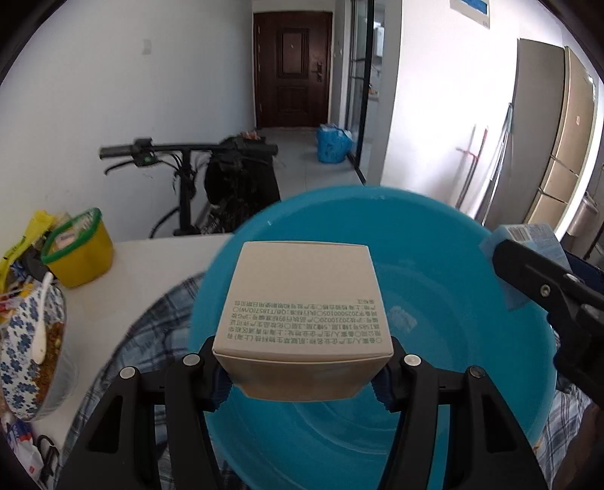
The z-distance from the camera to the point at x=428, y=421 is 4.5 cm.
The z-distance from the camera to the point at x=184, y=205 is 57.4 cm.
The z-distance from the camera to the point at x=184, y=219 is 59.7 cm.
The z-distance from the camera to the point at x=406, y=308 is 26.1 cm.
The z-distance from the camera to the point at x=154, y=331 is 20.6 cm.
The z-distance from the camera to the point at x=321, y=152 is 241.5 cm.
